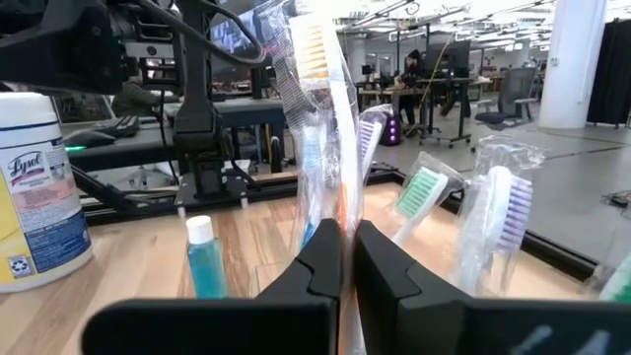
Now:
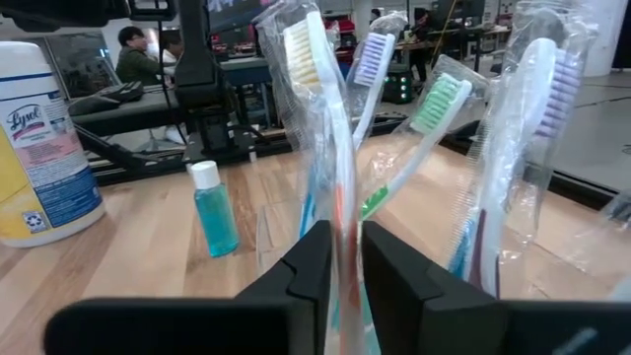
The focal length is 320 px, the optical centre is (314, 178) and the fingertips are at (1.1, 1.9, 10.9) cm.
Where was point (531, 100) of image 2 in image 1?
[491, 220]
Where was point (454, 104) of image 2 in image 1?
[433, 193]
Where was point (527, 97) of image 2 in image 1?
[488, 217]
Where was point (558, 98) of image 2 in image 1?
[513, 217]
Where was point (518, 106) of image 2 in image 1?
[481, 222]
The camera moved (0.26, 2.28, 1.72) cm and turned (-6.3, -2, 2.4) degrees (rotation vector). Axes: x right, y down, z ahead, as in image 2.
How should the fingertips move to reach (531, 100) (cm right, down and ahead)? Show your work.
Same point in image 1: (491, 220)
Lens distortion: small
Without the rotation = (491, 220) rotated by (6.3, 2, -2.4) degrees = (505, 177)
Parallax in y = 177 - 100 = 77 px
Pixels from centre = 177 - 178 = -1 px
Depth = (focal length * move down - pixels from centre * move ahead) / parallax = (320 * 2.28 - (-1) * 1.72) / 77 = (729.6 - (-1.72)) / 77 = 731.32 / 77 = 9.5 cm
Right of the camera = (x - centre x) * depth / focal length = (531 - 314) * 9.5 / 320 = 6.4 cm
Down from the camera = (y - centre y) * depth / focal length = (100 - 178) * 9.5 / 320 = -2.3 cm
Offset = (right, down, depth) - fingertips = (6.4, -2.3, 9.5) - (1.1, 1.9, 10.9) = (5.3, -4.2, -1.4) cm
Between the fingers? no
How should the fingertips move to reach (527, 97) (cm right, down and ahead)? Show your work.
Same point in image 1: (488, 217)
Lens distortion: small
Without the rotation = (488, 217) rotated by (6.3, 2, -2.4) degrees = (502, 174)
Parallax in y = 174 - 97 = 77 px
Pixels from centre = 174 - 178 = -4 px
Depth = (focal length * move down - pixels from centre * move ahead) / parallax = (320 * 2.28 - (-4) * 1.72) / 77 = (729.6 - (-6.88)) / 77 = 736.48 / 77 = 9.6 cm
Right of the camera ≈ 6.5 cm
Down from the camera ≈ -2.5 cm
Offset = (right, down, depth) - fingertips = (6.5, -2.5, 9.6) - (1.1, 1.9, 10.9) = (5.4, -4.4, -1.3) cm
Between the fingers? no
